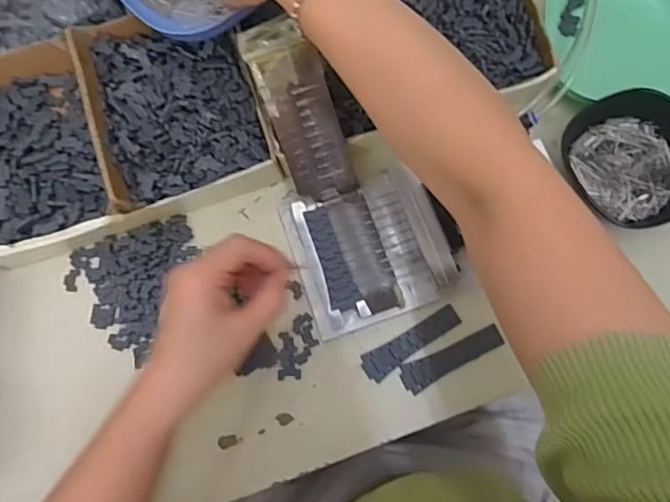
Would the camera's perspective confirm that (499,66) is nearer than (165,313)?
No

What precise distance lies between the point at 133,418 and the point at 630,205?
1.270 feet

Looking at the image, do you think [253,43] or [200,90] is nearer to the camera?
[253,43]

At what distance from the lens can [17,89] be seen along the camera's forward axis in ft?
1.570

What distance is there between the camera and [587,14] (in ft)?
1.384

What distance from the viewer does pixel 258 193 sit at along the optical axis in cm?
45.9

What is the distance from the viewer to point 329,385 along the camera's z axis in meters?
0.420

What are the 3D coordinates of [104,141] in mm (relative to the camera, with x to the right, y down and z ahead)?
(-175, -84, 416)

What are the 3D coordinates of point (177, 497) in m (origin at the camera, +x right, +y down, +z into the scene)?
(-0.117, 0.185, 0.407)

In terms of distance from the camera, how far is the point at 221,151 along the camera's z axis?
1.417 ft

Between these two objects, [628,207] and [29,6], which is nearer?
[628,207]

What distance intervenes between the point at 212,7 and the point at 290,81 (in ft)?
0.357

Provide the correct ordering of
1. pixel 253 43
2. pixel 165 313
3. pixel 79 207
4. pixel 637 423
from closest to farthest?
1. pixel 637 423
2. pixel 165 313
3. pixel 253 43
4. pixel 79 207

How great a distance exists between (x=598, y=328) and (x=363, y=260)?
7.94 inches

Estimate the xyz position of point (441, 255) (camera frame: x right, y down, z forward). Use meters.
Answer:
(0.083, 0.004, 0.405)

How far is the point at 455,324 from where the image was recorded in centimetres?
41.9

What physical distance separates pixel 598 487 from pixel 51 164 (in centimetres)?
45.2

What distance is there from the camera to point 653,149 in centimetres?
41.8

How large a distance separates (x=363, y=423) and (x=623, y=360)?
221 mm

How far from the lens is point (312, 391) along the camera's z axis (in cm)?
41.9

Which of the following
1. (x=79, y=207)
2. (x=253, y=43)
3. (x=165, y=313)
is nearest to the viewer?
(x=165, y=313)

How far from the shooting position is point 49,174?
17.85 inches

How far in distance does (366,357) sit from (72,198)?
26.8 cm
